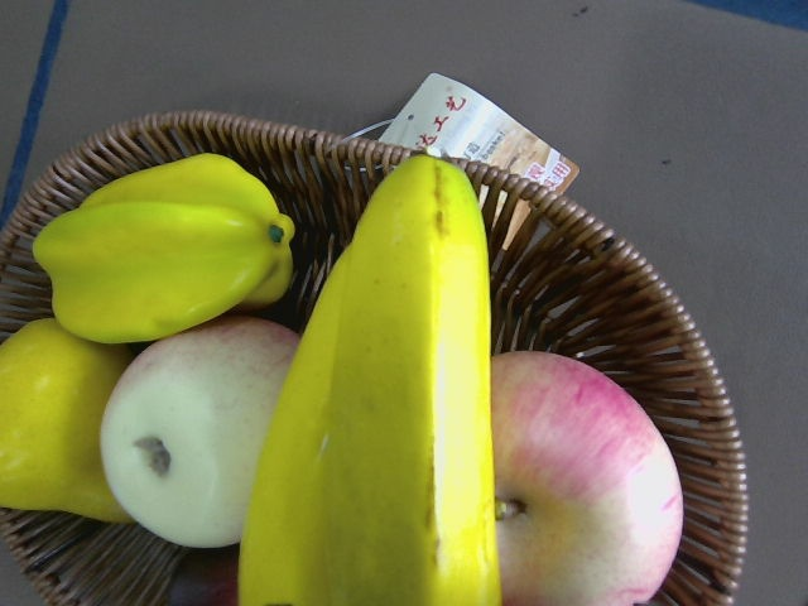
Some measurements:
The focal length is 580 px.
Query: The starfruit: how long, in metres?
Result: 0.091 m
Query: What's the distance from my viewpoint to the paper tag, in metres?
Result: 0.225 m
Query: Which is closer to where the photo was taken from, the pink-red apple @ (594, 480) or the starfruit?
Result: The pink-red apple
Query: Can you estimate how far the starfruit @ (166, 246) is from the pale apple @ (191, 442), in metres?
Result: 0.065 m
